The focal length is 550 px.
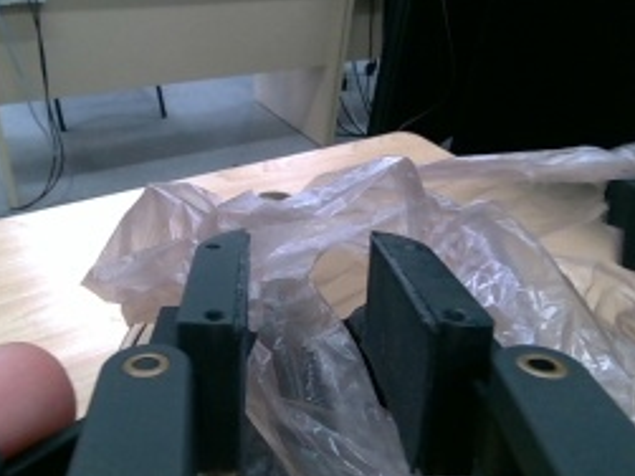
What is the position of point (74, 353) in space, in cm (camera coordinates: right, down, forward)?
(-16.4, 7.8, 35.5)

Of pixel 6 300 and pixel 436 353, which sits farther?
pixel 6 300

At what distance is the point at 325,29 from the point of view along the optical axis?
6.181ft

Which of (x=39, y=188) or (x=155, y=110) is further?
(x=155, y=110)

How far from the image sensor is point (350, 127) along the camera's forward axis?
7.665 ft

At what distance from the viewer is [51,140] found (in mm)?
1993

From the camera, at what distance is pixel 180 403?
0.06m

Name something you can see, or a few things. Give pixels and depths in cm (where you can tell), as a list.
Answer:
- crumpled bag film [320,256]
- light wooden desk [168,18]: 155.4 cm

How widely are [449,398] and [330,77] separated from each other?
2.07 meters

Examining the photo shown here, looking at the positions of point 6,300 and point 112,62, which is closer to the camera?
point 6,300

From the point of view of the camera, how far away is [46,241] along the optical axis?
1.479 ft

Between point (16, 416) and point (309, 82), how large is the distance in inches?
87.26

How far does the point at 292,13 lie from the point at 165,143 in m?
0.69

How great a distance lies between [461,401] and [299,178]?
524 millimetres

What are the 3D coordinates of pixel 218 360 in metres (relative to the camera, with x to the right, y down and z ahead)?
(-0.014, 0.017, 0.076)

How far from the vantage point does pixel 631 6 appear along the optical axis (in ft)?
3.52

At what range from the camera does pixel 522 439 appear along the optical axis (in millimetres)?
64

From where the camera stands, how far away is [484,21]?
4.548ft
